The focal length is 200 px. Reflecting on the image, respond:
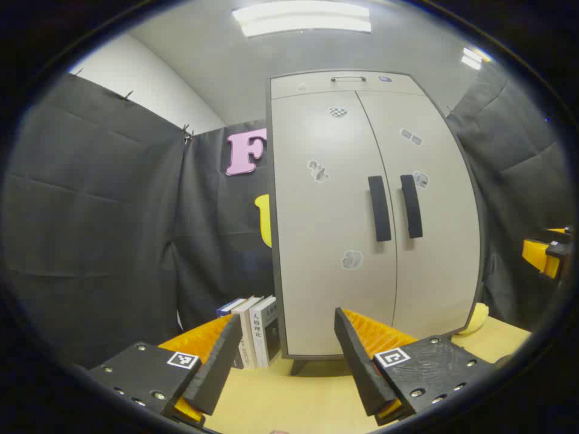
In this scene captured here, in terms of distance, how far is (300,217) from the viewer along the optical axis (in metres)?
0.425

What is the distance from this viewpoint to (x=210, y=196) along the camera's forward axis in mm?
1055

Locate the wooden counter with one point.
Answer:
[286,398]

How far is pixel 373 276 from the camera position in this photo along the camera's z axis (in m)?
0.368

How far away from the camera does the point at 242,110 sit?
229.5cm

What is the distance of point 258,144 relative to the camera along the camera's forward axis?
1.090 meters

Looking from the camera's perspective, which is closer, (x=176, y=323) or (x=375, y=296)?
(x=375, y=296)

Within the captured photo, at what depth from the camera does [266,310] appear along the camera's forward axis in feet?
1.723

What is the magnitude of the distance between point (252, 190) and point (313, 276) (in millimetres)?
751

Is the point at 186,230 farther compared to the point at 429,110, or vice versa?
the point at 186,230

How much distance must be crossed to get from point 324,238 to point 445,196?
31.1 centimetres

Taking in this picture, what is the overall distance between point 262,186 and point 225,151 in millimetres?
389

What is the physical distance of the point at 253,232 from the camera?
3.248 ft

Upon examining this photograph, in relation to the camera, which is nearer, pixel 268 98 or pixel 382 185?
pixel 382 185

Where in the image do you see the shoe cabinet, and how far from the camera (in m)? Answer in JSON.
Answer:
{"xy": [371, 211], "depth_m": 0.389}

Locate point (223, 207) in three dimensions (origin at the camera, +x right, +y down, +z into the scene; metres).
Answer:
(-0.369, -0.060, 1.034)

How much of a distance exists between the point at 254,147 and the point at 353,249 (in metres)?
0.960

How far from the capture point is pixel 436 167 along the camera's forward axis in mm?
348

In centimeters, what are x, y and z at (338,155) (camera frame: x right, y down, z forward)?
(11.4, -16.5, 42.3)
